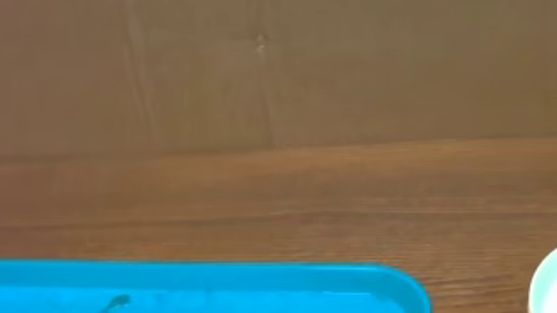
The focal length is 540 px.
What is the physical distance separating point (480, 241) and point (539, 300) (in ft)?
0.344

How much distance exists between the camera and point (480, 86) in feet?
1.898

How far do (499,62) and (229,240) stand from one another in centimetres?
34.0

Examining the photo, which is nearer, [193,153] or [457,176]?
[457,176]

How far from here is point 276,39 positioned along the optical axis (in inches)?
24.18

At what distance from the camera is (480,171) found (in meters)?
0.524

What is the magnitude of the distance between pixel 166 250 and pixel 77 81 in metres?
0.301

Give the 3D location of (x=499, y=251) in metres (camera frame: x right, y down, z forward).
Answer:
(0.172, 0.075, 0.401)

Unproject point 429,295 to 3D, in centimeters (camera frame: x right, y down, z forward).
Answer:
(10.6, 9.8, 37.1)

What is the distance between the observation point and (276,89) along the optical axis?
63.7 centimetres

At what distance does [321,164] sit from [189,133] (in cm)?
18.1

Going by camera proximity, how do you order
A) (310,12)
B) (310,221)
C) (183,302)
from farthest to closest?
(310,12) > (310,221) > (183,302)

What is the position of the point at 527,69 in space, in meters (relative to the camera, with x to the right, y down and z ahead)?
(0.272, -0.096, 0.559)

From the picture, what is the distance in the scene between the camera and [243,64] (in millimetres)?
636

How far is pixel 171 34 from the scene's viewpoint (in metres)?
0.641

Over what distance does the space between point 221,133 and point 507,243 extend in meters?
0.378

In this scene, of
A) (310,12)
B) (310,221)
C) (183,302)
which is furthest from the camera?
(310,12)

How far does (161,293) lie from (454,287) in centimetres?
21.7

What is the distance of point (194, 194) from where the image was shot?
0.577 metres

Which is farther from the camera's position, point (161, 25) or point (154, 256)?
point (161, 25)

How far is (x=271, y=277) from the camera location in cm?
40.6

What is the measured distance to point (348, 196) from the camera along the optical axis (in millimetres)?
521
